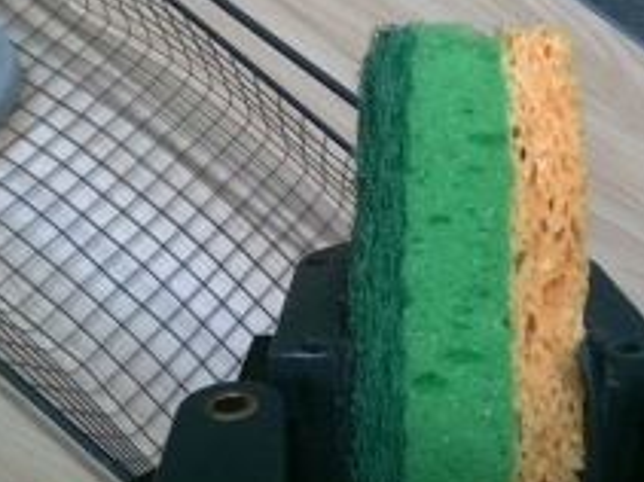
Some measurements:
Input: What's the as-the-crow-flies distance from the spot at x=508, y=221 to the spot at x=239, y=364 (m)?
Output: Roughly 0.247 m.
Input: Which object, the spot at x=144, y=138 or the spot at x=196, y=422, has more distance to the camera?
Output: I think the spot at x=144, y=138.
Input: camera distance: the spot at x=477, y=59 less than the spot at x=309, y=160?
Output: yes
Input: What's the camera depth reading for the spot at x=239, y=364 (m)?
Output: It's roughly 0.305 m from the lens.
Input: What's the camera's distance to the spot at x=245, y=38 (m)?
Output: 0.365 m.
